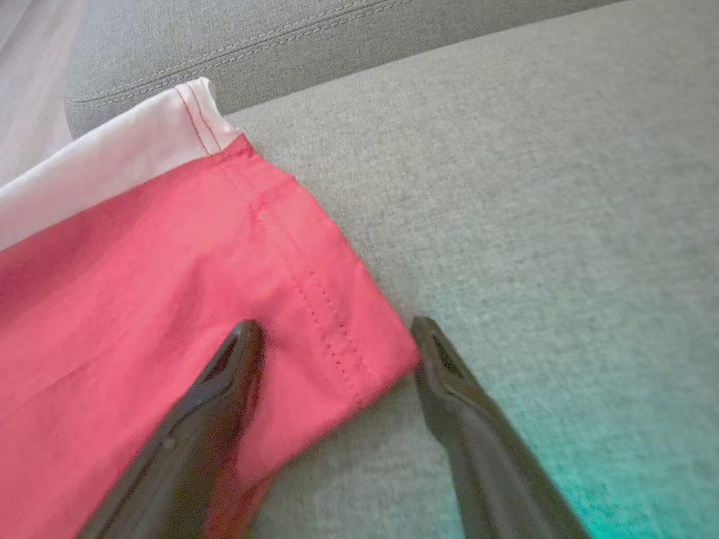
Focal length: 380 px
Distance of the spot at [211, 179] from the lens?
145 millimeters

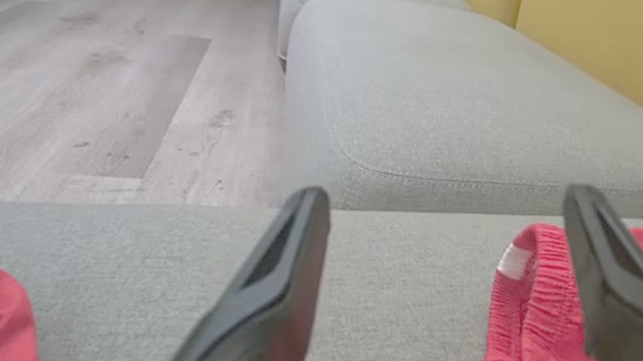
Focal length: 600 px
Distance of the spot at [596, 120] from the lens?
731 millimeters

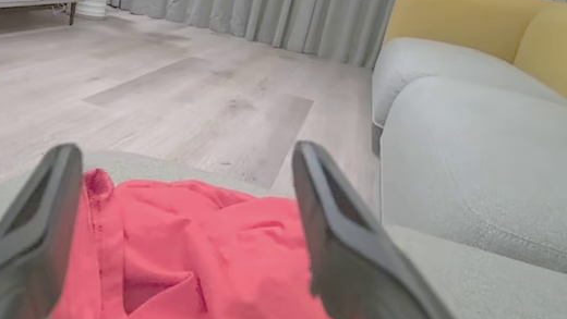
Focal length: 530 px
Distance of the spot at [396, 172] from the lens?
1198 millimeters

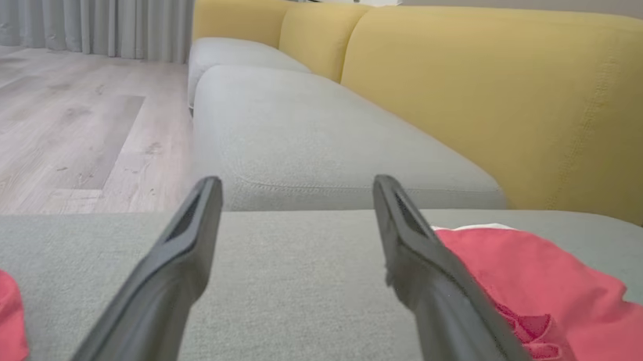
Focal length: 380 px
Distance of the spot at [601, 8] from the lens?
955 millimeters

